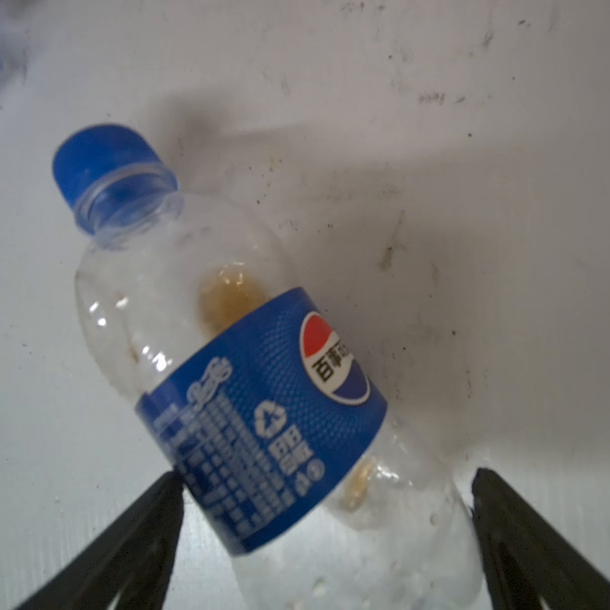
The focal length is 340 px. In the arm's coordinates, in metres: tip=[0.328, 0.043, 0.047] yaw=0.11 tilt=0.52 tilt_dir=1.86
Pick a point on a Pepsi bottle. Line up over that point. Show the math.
Pepsi bottle: at (250, 391)
Where the gripper would land: (336, 439)
Offset right in the picture: about -0.015 m
Offset up in the picture: about 0.030 m
Picture right, in the arm's axes = (cos(yaw), sin(yaw)) = (cos(0.11), sin(0.11)) = (0.994, 0.110)
Picture up, in the arm's axes = (-sin(yaw), cos(yaw)) = (-0.110, 0.994)
Move = offset right * picture right + offset up * picture up = -0.015 * (0.994, 0.110) + 0.030 * (-0.110, 0.994) = (-0.018, 0.028) m
Goal = tip + move = (0.328, 0.043) + (-0.018, 0.028) = (0.310, 0.071) m
Distance to move = sqrt((-0.018)^2 + 0.028^2) = 0.033 m
Lined up before the move (within 0.02 m)? 0.033 >= 0.02, so no
